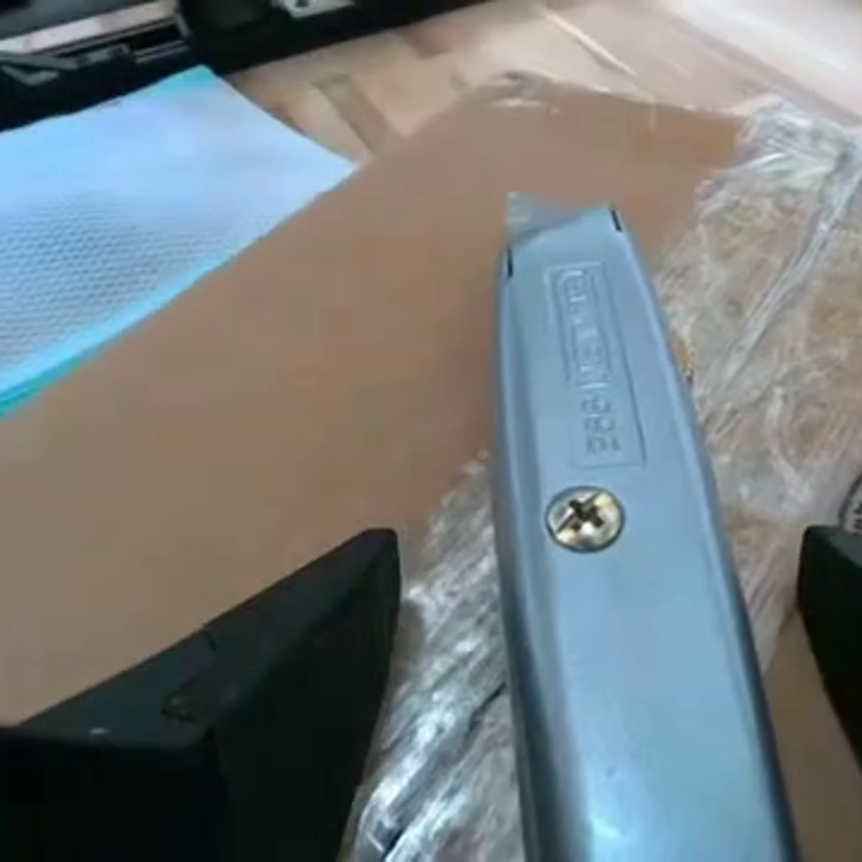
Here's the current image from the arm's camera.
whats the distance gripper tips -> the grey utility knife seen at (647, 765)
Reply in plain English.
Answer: Measured at the fingertips, my distance to the grey utility knife seen at (647, 765) is 1.5 inches.
